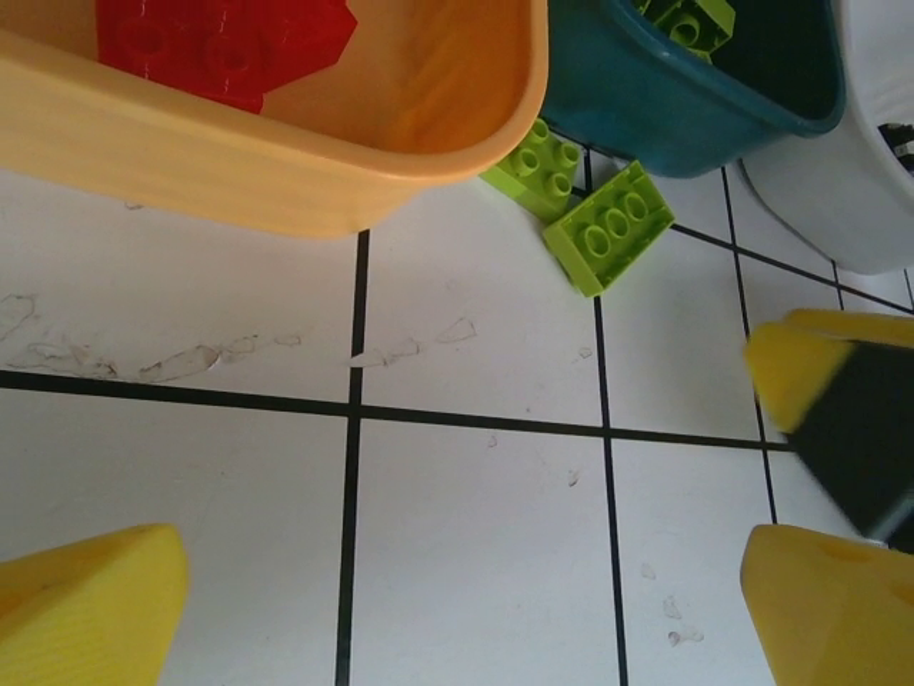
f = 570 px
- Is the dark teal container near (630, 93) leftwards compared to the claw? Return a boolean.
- False
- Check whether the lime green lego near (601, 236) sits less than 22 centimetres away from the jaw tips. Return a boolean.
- True
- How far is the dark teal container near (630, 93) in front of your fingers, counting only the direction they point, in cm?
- 14.9 centimetres.
